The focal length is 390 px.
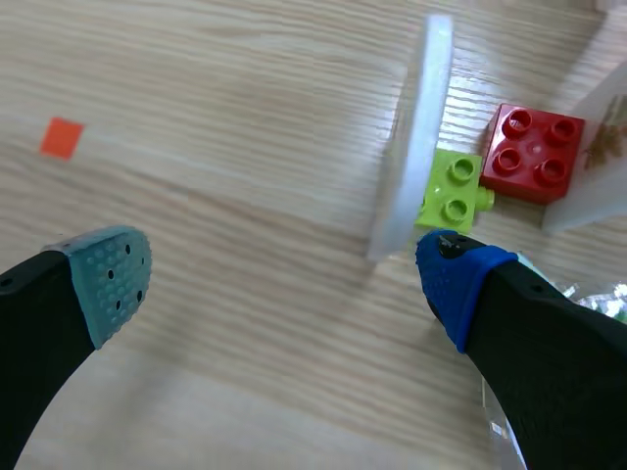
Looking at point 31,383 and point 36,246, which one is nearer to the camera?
point 31,383

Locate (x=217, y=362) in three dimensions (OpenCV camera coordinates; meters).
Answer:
(-0.048, 0.061, 0.178)

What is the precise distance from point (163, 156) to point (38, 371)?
133 millimetres

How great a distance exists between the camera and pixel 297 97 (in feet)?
0.616

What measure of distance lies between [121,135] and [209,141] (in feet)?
0.155

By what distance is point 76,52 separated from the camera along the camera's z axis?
0.203 metres

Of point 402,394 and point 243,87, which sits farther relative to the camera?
point 243,87

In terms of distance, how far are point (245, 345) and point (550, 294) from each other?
13.4 centimetres

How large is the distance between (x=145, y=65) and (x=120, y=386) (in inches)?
6.40

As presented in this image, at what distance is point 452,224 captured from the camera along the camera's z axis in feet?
0.532

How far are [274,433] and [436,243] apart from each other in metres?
0.119

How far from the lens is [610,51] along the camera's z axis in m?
0.174

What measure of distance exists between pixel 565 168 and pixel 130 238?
0.529ft

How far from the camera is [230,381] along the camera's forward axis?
0.177 m

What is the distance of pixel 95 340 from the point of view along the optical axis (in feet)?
0.326

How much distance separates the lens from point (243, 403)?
0.175 meters

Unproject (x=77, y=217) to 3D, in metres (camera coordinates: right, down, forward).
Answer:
(-0.123, -0.008, 0.193)

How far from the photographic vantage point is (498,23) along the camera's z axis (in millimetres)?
181

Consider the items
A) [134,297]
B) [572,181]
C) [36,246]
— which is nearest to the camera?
[134,297]

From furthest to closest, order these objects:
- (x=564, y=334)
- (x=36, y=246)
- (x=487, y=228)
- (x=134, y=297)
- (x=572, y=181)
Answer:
(x=36, y=246) → (x=487, y=228) → (x=572, y=181) → (x=134, y=297) → (x=564, y=334)

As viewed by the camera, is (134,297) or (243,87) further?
(243,87)

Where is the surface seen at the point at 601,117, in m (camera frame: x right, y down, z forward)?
(0.105, -0.043, 0.141)

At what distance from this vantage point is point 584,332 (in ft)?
0.213
